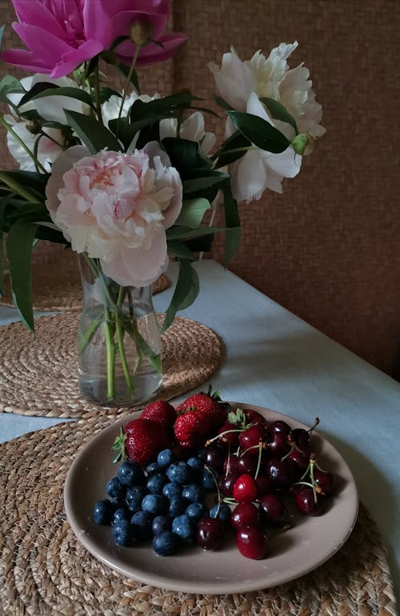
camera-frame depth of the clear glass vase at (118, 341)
75.3cm
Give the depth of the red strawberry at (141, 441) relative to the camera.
63.9cm
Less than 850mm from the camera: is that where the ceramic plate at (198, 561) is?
yes
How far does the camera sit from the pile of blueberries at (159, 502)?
58.1cm
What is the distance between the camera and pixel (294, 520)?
59.1cm
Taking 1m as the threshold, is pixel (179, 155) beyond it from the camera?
no
